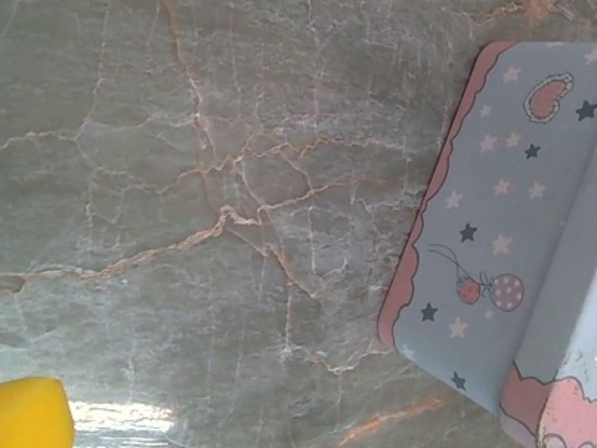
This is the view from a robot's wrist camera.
**Question:** Okay, the spot at (x=587, y=11) versus the spot at (x=306, y=244): which one's closer to the camera?
**Answer:** spot at (x=306, y=244)

**Question:** what is distance of the spot at (x=433, y=5) to the camera
Measure in centimetres.
**Answer:** 19.3

**Question:** camera to the spot at (x=175, y=389) distance pls
Measure in centimetres.
**Answer:** 17.8

**Question:** What's the depth to the spot at (x=272, y=414)? Measure in centimetres.
**Answer:** 20.0

**Question:** At what distance from the camera does the spot at (x=427, y=139) appear? Measure in centimetres.
**Answer:** 20.6

